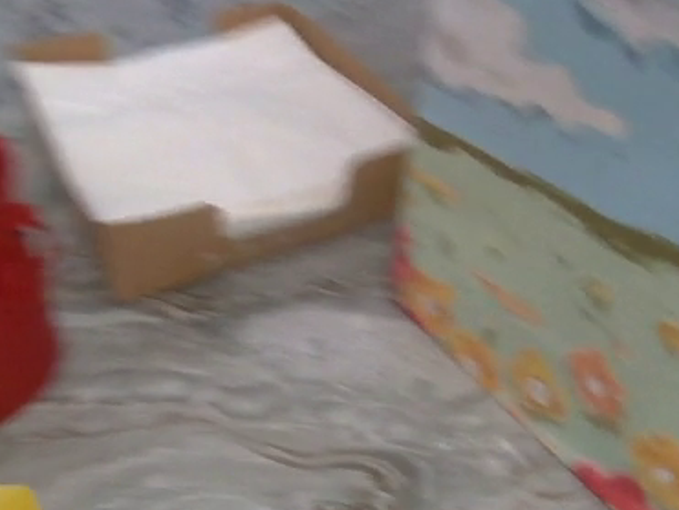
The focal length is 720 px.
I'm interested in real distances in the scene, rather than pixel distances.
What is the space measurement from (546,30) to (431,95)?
0.241 feet

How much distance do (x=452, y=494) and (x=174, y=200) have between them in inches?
8.48

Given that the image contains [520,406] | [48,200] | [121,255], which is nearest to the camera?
[520,406]

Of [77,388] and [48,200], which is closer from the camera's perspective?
[77,388]

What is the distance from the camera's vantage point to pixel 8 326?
1.058 feet

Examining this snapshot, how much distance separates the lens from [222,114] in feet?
1.570

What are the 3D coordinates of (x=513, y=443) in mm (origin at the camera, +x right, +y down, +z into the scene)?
(87, 94, 351)

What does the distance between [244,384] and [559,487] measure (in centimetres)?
16.3

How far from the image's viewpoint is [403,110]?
1.545 ft

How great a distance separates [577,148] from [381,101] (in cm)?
23.8

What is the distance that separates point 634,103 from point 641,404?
0.125m

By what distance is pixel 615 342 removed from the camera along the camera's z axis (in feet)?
0.936

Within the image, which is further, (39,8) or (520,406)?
(39,8)

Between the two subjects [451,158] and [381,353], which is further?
[381,353]

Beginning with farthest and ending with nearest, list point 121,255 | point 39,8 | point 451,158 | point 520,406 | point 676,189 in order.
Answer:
point 39,8
point 121,255
point 520,406
point 451,158
point 676,189

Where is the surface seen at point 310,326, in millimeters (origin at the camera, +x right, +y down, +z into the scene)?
(-16, 40, 401)

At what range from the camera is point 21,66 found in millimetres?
498

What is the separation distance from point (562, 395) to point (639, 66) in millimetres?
157

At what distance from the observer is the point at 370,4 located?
71.6 centimetres

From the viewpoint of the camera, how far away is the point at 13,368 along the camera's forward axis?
336 mm

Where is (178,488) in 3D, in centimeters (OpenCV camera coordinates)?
(-7.2, 10.5, 32.7)

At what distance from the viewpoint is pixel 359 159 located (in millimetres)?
423

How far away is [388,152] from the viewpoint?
431mm
